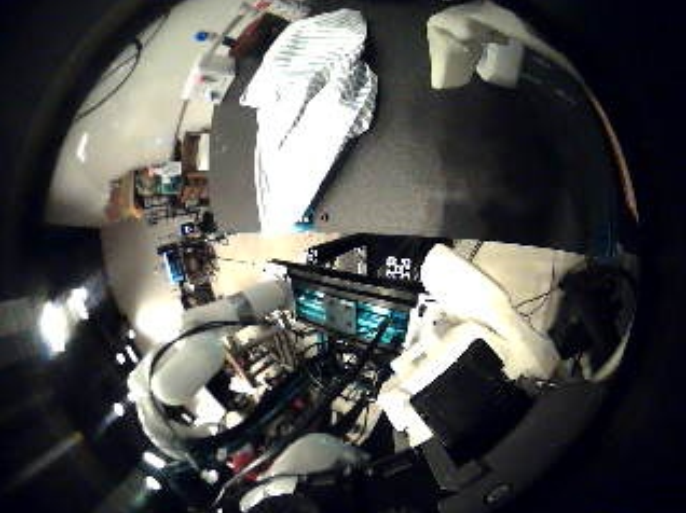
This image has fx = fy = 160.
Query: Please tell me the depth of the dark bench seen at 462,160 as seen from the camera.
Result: Approximately 12.9cm.
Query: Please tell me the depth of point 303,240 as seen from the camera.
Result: Approximately 144.3cm.
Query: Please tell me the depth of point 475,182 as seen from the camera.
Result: Approximately 12.8cm.
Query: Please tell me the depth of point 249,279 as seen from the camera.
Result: Approximately 228.8cm.
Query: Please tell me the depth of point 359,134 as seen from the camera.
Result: Approximately 17.6cm.
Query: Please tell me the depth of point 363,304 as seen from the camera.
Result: Approximately 35.7cm.
